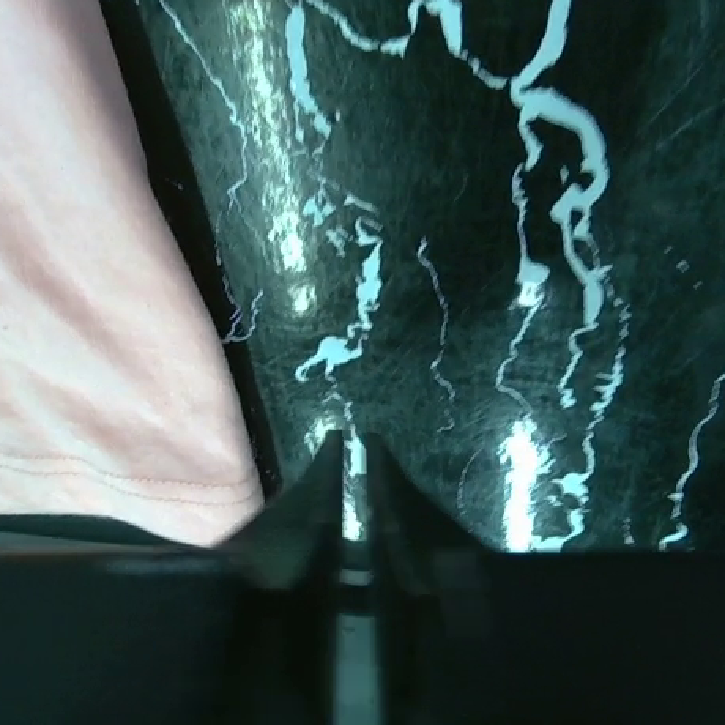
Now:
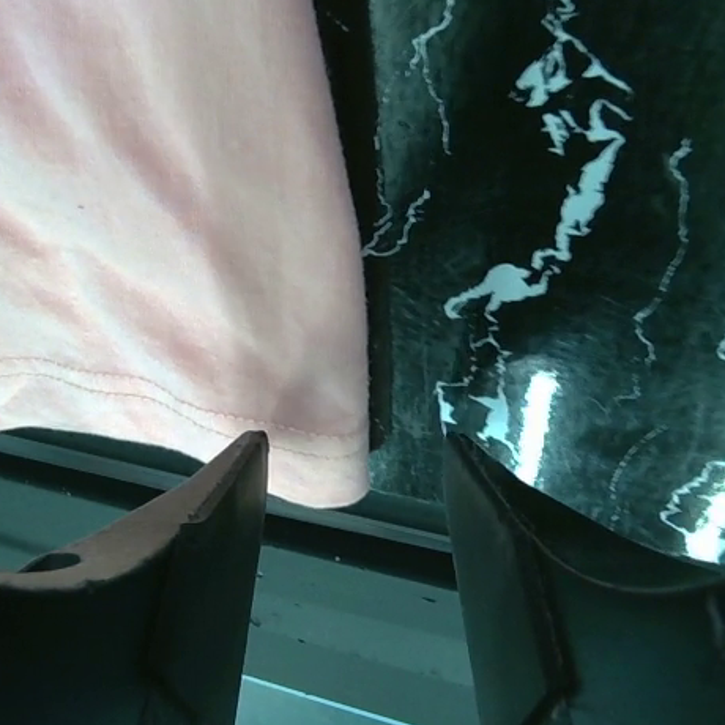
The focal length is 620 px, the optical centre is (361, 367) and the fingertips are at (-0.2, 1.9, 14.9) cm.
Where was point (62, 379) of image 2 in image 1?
[8, 466]
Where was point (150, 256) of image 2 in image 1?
[63, 359]
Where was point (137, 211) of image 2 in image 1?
[48, 328]
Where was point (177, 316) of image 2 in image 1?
[92, 403]
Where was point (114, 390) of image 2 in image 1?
[51, 470]
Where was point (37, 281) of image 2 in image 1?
out of view
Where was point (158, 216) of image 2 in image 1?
[64, 329]
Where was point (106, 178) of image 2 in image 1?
[21, 306]
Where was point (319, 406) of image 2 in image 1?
[210, 463]
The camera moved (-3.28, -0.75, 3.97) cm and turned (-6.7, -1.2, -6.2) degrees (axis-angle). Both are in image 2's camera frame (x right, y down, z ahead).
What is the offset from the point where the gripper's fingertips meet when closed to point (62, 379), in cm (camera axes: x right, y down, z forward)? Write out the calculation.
Match in image 1: (8, 466)
Lens distortion: small
Without the rotation = (8, 466) rotated by (6.7, 1.2, 6.2) degrees = (23, 355)
Parallax in x = 23 - 62 = -39 px
Pixels from centre = 23 - 361 = -338 px
Depth = (focal length * move right - pixels from centre * move ahead) / parallax = (620 * (-3.28) - (-338) * 3.97) / (-39) = (-2033.6 - (-1341.86)) / (-39) = -691.74 / (-39) = 17.7 cm
Right of the camera = (x - centre x) * depth / focal length = (62 - 361) * 17.7 / 620 = -8.5 cm
Down from the camera = (y - centre y) * depth / focal length = (379 - 367) * 17.7 / 620 = 0.3 cm
From the fingertips = (right, down, depth) - fingertips = (-8.5, 0.3, 17.7) - (-0.2, 1.9, 14.9) = (-8.3, -1.6, 2.8) cm
Between the fingers? no
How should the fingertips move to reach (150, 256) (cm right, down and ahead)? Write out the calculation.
Match in image 1: (63, 359)
Lens distortion: small
Without the rotation = (63, 359) rotated by (6.7, 1.2, 6.2) degrees = (82, 255)
Parallax in x = 82 - 150 = -68 px
Pixels from centre = 82 - 361 = -279 px
Depth = (focal length * move right - pixels from centre * move ahead) / parallax = (620 * (-3.28) - (-279) * 3.97) / (-68) = (-2033.6 - (-1107.63)) / (-68) = -925.97 / (-68) = 13.6 cm
Right of the camera = (x - centre x) * depth / focal length = (150 - 361) * 13.6 / 620 = -4.6 cm
Down from the camera = (y - centre y) * depth / focal length = (256 - 367) * 13.6 / 620 = -2.4 cm
From the fingertips = (right, down, depth) - fingertips = (-4.6, -2.4, 13.6) - (-0.2, 1.9, 14.9) = (-4.4, -4.3, -1.3) cm
Between the fingers? no
